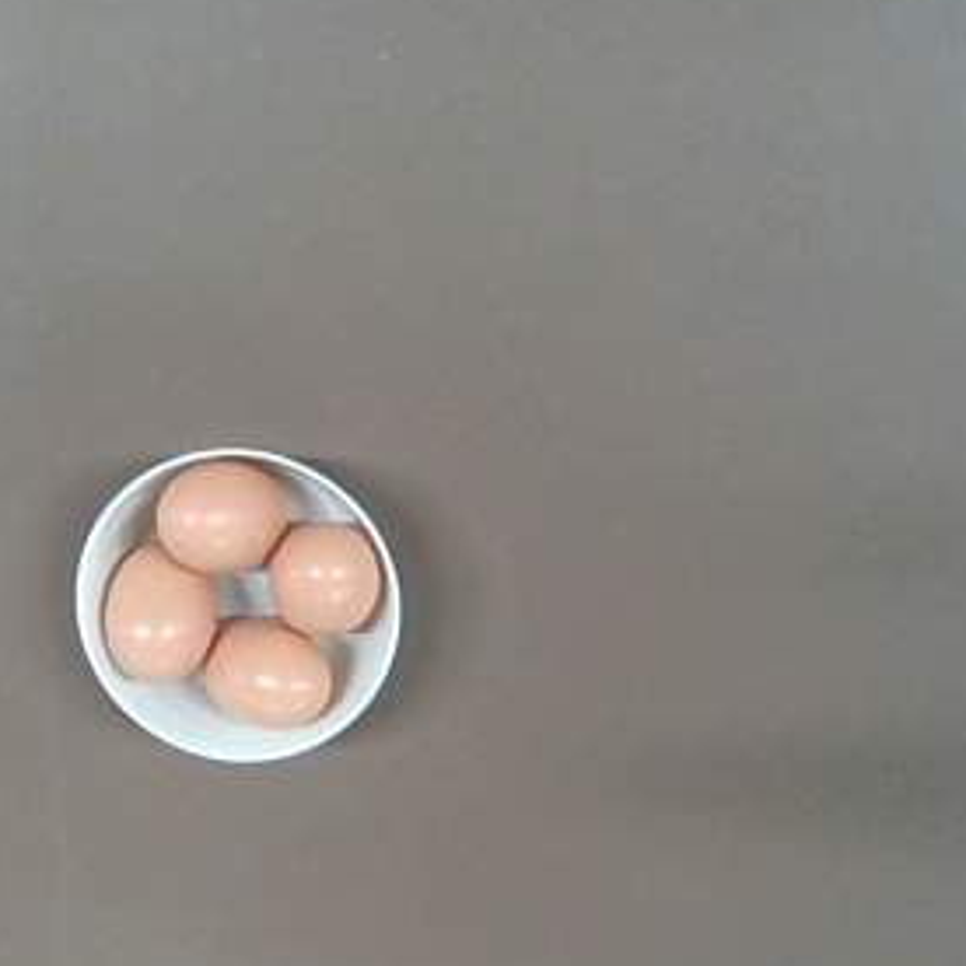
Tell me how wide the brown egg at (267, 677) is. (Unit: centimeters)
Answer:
5 cm
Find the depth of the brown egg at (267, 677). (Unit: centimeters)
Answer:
50 cm
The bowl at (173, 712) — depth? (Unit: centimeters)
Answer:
52 cm
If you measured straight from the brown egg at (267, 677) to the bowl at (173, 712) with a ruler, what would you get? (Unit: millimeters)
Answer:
44 mm
